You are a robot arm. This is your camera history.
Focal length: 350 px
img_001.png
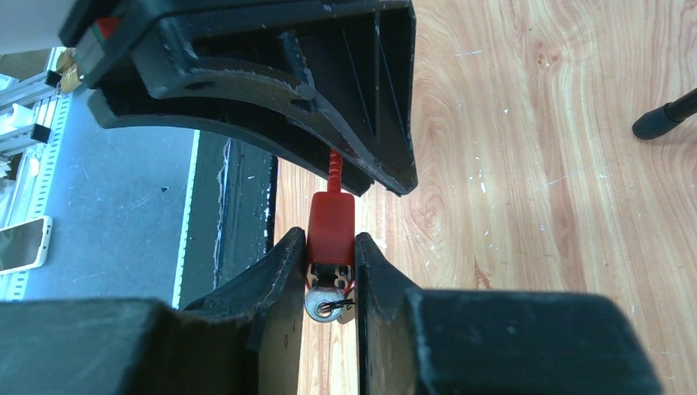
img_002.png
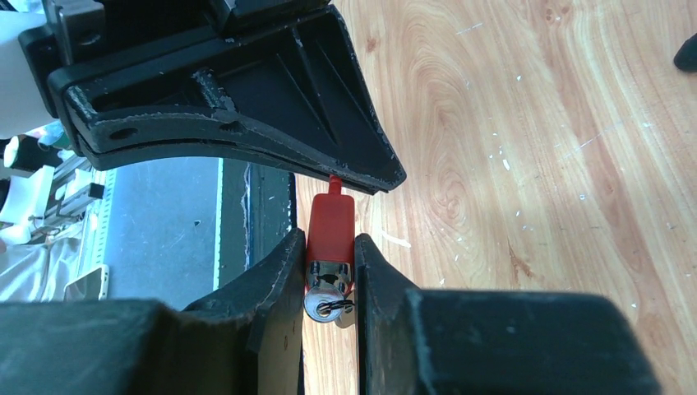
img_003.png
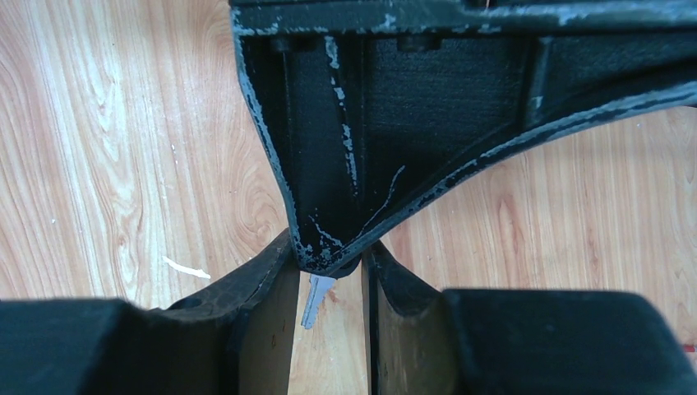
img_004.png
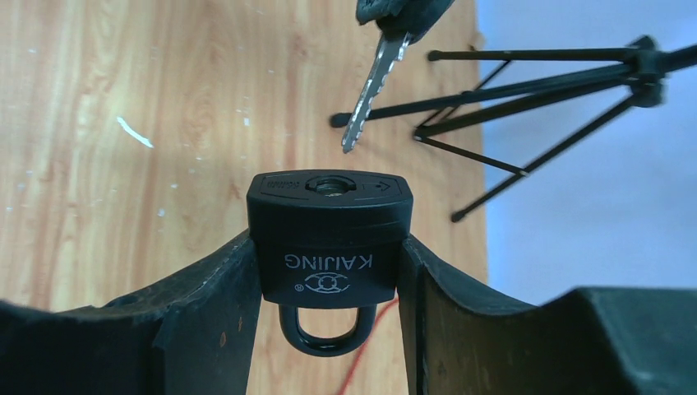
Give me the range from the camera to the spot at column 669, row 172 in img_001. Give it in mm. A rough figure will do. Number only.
245
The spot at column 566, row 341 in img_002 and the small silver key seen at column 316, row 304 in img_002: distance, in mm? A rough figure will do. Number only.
103
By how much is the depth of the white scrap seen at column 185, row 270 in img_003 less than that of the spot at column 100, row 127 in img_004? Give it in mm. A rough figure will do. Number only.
45
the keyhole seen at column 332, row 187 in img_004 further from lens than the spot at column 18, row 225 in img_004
no
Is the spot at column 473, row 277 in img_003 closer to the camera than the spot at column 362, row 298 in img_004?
no
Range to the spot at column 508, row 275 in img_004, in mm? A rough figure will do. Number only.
649
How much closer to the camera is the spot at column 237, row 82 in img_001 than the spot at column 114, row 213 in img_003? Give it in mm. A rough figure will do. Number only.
141
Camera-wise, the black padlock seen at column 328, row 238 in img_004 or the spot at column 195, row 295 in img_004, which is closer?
spot at column 195, row 295 in img_004
